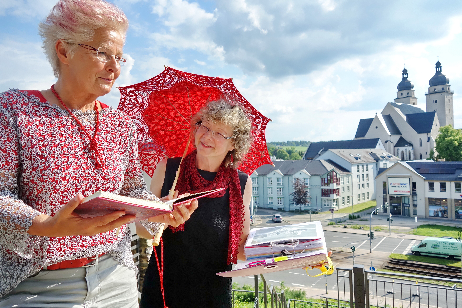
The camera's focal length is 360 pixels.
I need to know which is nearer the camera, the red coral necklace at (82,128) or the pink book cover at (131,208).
The pink book cover.
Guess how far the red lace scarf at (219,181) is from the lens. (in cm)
136.5cm.
